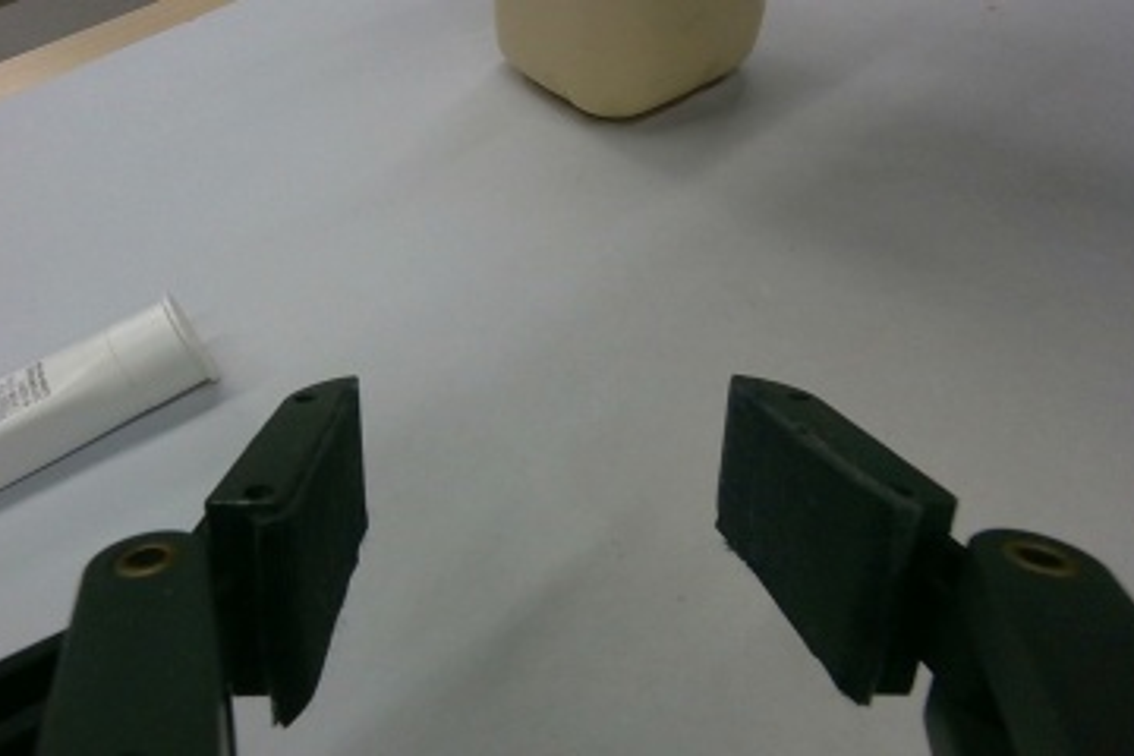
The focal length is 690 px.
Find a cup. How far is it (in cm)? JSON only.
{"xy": [631, 51], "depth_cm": 22.7}
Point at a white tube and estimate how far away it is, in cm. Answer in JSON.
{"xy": [17, 414], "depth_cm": 16.9}
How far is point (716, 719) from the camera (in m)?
0.132
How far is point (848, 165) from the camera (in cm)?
23.2
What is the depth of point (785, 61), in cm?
27.7
